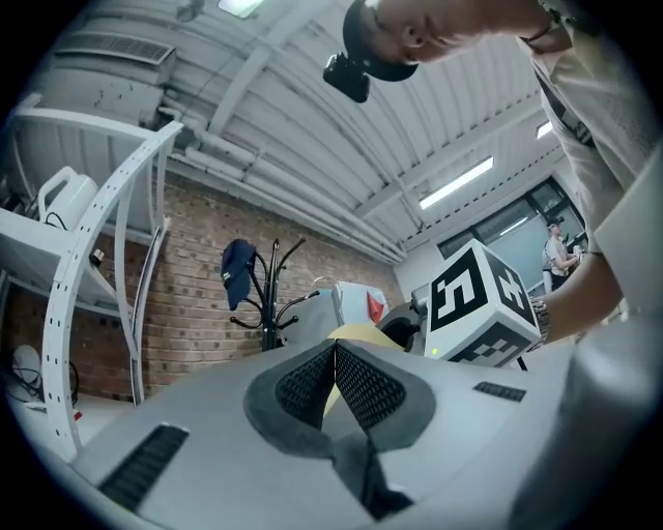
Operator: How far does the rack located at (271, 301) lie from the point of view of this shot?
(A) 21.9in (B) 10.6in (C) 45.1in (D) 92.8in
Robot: A
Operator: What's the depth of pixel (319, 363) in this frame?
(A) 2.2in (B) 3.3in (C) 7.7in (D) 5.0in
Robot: B
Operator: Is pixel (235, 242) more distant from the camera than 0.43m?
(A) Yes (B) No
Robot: A
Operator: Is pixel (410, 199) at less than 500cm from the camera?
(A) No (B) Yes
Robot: B
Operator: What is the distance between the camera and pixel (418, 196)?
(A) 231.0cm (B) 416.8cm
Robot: A
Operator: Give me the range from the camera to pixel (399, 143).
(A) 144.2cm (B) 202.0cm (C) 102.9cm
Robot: A
